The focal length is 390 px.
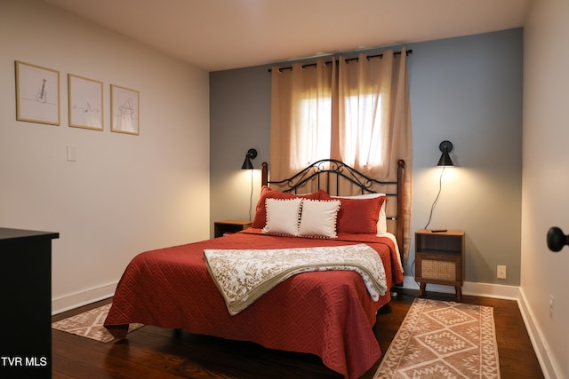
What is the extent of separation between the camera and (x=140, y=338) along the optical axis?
276cm

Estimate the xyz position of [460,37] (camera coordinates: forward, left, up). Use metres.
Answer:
(3.90, -1.76, 1.51)

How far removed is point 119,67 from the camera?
3934mm

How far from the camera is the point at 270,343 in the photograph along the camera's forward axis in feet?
7.43

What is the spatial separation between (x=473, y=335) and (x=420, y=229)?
1351mm

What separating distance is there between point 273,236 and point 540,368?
227 cm

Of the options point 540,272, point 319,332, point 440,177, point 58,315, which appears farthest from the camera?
point 440,177

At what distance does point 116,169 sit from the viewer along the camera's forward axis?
12.8 feet

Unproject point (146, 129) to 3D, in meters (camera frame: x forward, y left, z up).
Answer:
(4.27, 1.50, 0.66)

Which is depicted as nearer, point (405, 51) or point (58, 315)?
point (58, 315)

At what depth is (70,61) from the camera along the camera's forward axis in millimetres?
3443

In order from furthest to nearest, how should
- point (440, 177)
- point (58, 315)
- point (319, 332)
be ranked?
point (440, 177) > point (58, 315) > point (319, 332)

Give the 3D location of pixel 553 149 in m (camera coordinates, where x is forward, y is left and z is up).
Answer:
(2.23, -1.53, 0.23)

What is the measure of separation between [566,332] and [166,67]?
4.34 meters

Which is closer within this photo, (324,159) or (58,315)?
(58,315)

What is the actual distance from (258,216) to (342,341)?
7.45 feet

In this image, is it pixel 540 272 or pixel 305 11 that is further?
pixel 305 11

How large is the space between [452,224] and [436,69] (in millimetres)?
1576

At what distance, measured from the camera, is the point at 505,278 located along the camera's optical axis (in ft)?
12.4

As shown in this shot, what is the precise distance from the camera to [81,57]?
11.6 feet

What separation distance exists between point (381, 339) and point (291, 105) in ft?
9.35

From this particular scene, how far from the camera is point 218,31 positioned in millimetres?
3834

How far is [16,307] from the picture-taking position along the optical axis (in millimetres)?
1369
